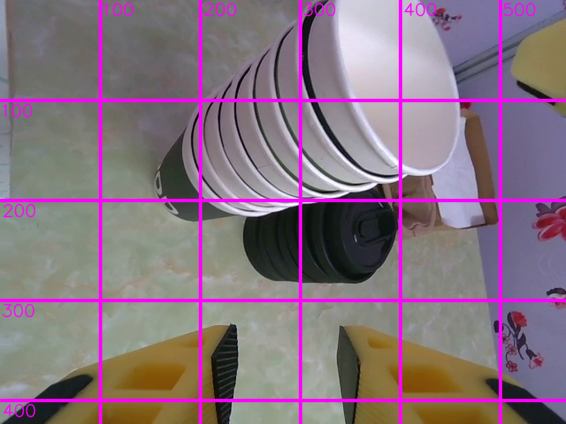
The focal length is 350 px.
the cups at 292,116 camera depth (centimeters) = 14.2
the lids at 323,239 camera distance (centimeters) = 26.7
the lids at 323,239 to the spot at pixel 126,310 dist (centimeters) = 16.5
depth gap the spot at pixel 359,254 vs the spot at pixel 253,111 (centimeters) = 11.2
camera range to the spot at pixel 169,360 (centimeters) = 7.0
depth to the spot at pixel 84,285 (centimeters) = 26.0
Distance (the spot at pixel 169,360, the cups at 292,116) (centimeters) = 10.3
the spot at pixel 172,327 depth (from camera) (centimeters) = 29.4
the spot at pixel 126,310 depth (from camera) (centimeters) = 27.5
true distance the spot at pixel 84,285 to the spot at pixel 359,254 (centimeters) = 21.1
